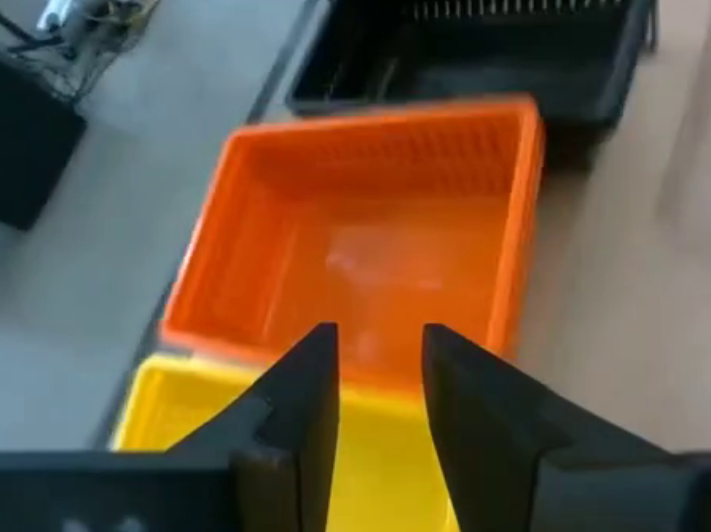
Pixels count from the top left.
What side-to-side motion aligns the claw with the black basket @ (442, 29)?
right 0.068 m
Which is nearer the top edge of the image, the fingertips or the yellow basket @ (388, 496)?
the fingertips
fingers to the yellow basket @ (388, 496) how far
0.191 m
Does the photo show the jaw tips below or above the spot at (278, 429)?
above
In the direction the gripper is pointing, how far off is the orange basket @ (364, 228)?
0.221 m
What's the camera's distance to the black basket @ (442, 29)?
0.380 m
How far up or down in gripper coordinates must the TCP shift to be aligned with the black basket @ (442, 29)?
up 0.083 m
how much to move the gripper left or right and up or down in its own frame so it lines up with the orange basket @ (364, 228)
right 0.008 m, down 0.042 m
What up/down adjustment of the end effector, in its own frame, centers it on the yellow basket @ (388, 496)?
down 0.154 m
